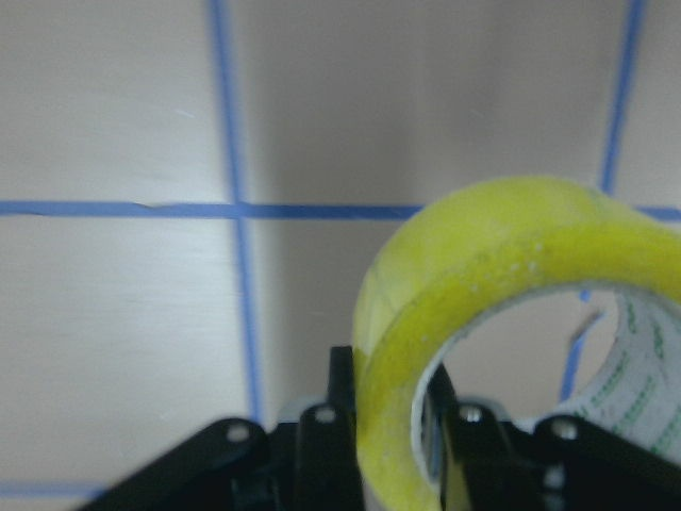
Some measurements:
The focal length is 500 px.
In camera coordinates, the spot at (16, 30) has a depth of 10 in.
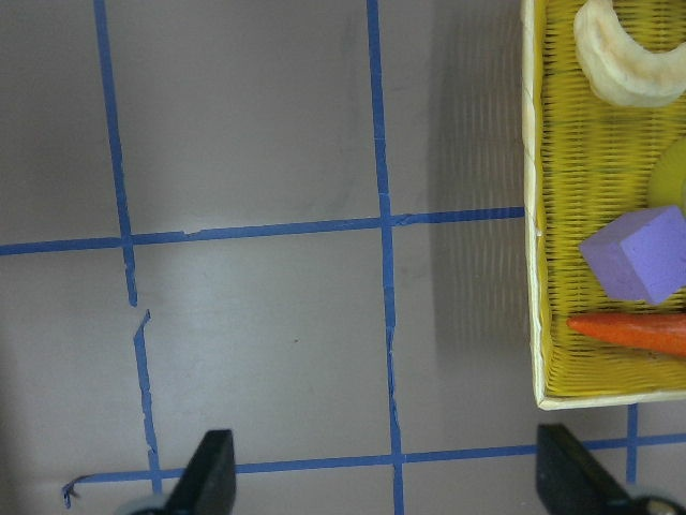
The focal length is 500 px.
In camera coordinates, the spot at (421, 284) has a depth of 19 in.
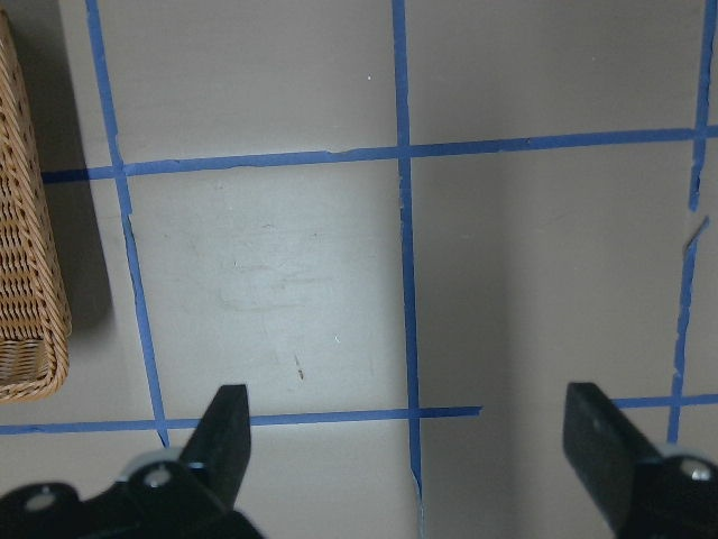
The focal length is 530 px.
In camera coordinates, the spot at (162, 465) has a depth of 4 in.
